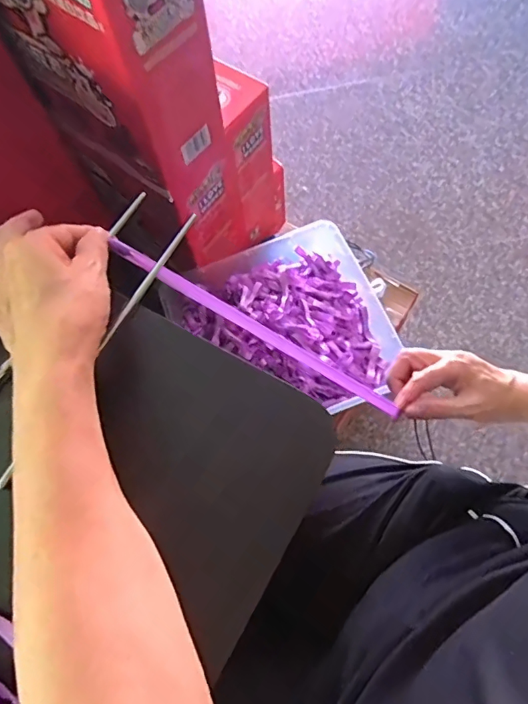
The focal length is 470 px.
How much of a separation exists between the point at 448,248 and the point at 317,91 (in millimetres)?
677

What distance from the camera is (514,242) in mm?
1211

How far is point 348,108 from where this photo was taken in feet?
4.662

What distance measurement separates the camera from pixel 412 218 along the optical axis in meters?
1.235

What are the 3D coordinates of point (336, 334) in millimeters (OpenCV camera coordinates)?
(111, -26, 720)

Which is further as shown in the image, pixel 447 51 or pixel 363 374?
pixel 447 51

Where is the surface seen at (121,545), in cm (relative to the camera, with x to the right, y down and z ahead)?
(-7.1, 9.7, 23.5)

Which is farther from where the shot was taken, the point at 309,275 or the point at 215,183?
the point at 309,275

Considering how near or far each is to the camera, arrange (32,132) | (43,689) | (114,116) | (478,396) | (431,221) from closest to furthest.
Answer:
1. (43,689)
2. (478,396)
3. (114,116)
4. (32,132)
5. (431,221)

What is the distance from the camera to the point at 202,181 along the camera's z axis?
2.026 feet

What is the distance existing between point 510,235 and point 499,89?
520 millimetres

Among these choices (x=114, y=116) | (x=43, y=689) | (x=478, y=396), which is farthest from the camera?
(x=114, y=116)

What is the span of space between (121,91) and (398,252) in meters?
0.894

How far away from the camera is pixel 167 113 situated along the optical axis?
48.1cm

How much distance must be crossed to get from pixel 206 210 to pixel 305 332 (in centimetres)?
22.4

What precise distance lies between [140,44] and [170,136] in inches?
4.09

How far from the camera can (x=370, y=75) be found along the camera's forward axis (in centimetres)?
148.0

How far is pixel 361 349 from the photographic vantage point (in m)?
0.727

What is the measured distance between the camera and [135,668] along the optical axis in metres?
0.199

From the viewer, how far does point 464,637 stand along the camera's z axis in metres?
0.285

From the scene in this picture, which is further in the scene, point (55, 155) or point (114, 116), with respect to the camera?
point (55, 155)

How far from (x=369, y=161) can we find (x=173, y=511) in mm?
1238

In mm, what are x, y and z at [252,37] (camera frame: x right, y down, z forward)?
(-36, -1058, 1583)
